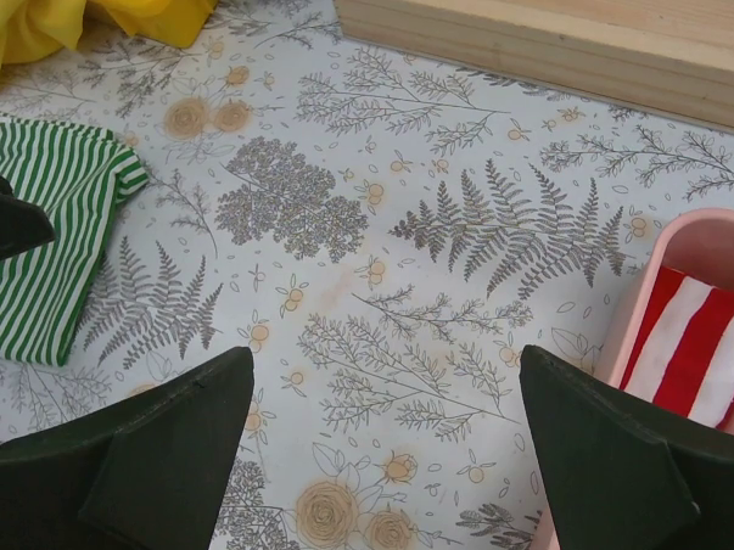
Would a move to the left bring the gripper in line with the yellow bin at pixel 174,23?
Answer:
yes
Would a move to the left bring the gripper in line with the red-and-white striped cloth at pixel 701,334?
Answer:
no
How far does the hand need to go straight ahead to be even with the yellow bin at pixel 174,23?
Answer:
roughly 13.2 inches
